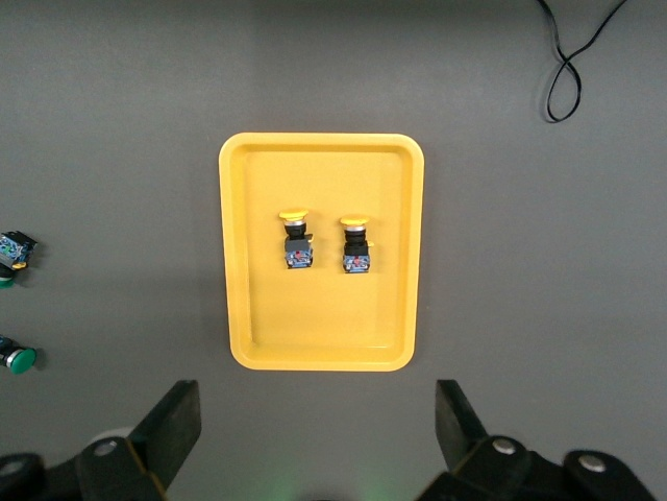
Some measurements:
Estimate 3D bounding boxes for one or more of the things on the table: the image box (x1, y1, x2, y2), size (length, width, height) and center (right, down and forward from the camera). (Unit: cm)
yellow plastic tray: [220, 133, 423, 371], [33.1, 26.4, 3.2], [-1.6, 1.0, 56.3] cm

